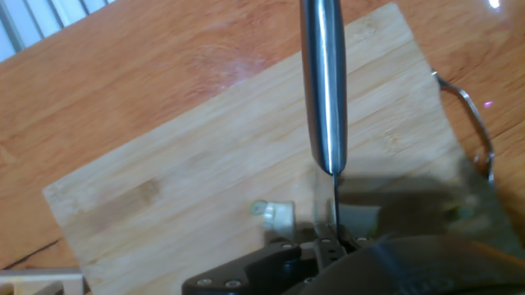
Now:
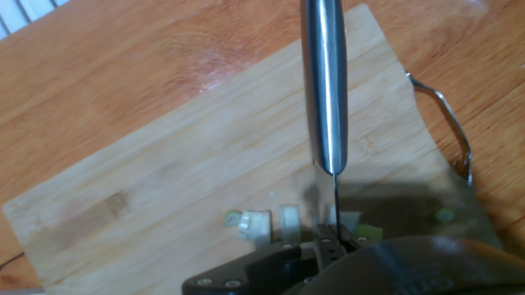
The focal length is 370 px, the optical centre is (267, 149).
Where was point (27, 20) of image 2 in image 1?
[61, 25]
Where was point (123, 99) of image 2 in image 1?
[147, 106]
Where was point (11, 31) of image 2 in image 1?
[45, 36]
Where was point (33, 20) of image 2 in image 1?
[65, 26]
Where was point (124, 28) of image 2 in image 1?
[151, 38]
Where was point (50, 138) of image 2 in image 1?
[77, 139]
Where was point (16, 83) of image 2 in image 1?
[47, 85]
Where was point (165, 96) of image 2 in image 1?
[186, 105]
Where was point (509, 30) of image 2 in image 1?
out of view
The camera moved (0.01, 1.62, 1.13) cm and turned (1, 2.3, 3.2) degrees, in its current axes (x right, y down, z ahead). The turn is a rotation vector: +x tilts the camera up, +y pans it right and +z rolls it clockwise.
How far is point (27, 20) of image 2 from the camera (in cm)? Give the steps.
Same point in image 1: (61, 25)
Lens distortion: small
Corrected for the turn = (61, 25) rotated by (-1, -2.3, -3.2) degrees = (36, 42)
Parallax in y = 42 - 20 = 22 px
Pixels from centre = 42 - 149 = -107 px
Depth = (focal length * move down - pixels from centre * move ahead) / parallax = (370 * 1.62 - (-107) * 1.13) / 22 = (599.4 - (-120.91)) / 22 = 720.31 / 22 = 32.7 cm
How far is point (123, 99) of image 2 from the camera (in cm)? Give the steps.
Same point in image 1: (147, 106)
Lens distortion: small
Corrected for the turn = (147, 106) rotated by (-1, -2.3, -3.2) degrees = (129, 119)
Parallax in y = 119 - 99 = 20 px
Pixels from centre = 119 - 149 = -30 px
Depth = (focal length * move down - pixels from centre * move ahead) / parallax = (370 * 1.62 - (-30) * 1.13) / 20 = (599.4 - (-33.9)) / 20 = 633.3 / 20 = 31.7 cm
